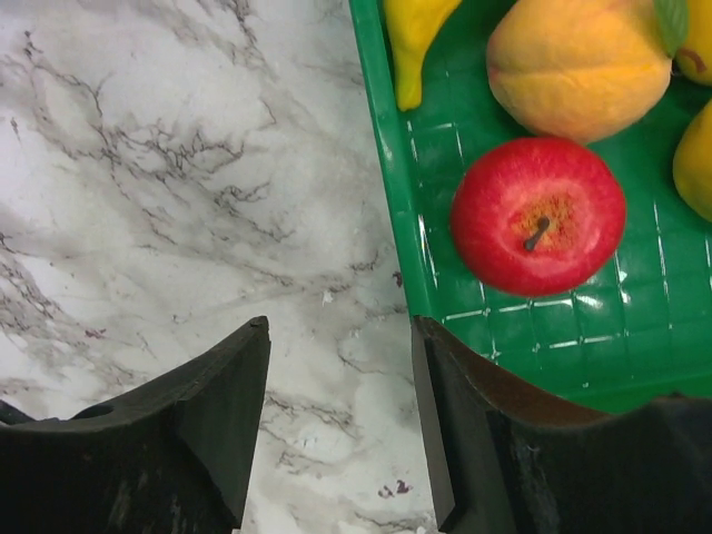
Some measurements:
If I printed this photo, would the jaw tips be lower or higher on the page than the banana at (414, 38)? lower
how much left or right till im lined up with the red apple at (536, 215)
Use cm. 8.4 centimeters right
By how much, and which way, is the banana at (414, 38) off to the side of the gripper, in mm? 32 millimeters right
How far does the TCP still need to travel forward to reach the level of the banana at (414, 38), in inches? 5.1 inches
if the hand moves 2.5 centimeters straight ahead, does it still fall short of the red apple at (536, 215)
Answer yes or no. yes
